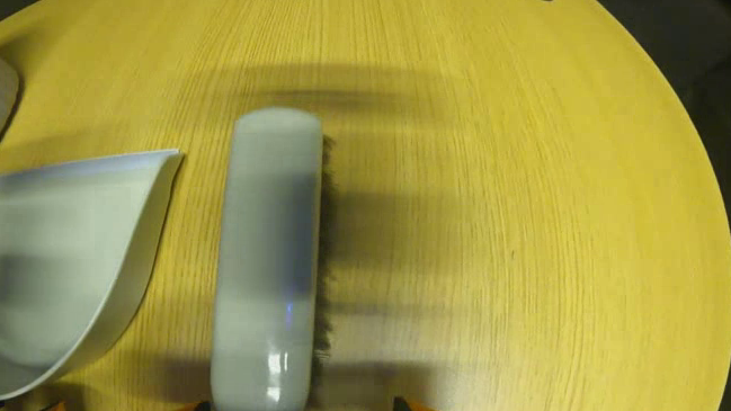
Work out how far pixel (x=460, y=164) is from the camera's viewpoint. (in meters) 0.19 m.
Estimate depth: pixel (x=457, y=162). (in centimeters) 19 cm.
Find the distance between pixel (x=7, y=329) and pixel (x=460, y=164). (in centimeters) 30 cm.
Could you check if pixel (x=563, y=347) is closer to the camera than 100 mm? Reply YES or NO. NO.
